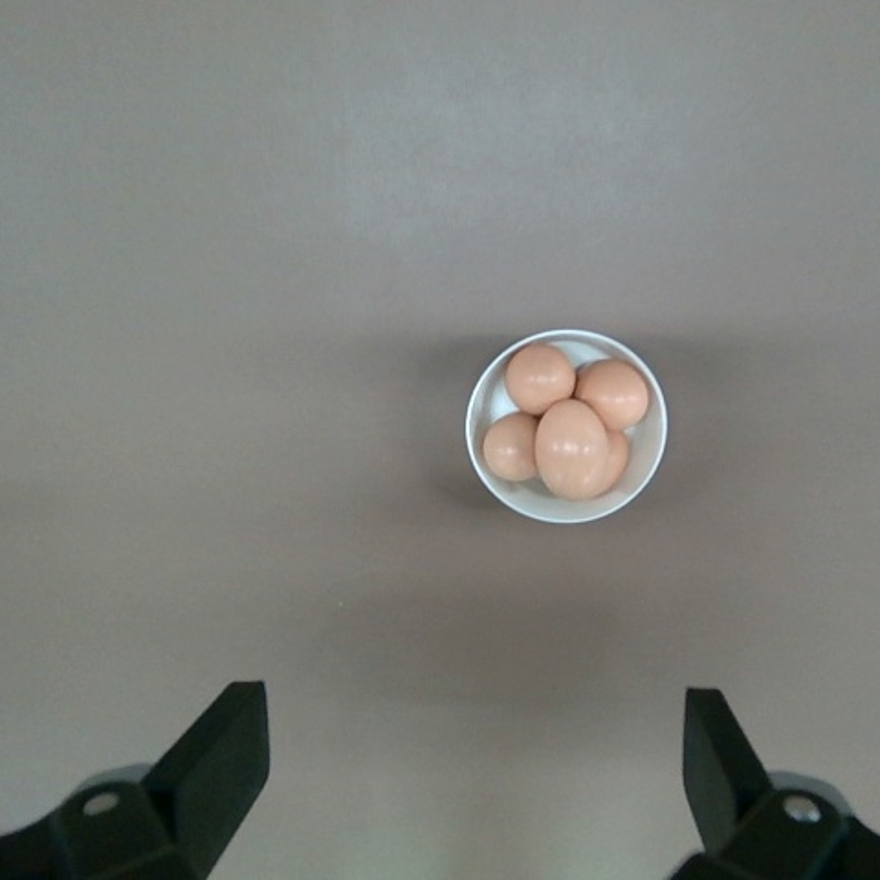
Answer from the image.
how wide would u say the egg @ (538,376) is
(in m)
Around 0.039 m.
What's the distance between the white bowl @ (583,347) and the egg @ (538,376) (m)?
Around 0.045 m.
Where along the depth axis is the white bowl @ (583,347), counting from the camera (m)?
Around 0.436 m.
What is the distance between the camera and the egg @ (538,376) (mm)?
Around 407 mm.
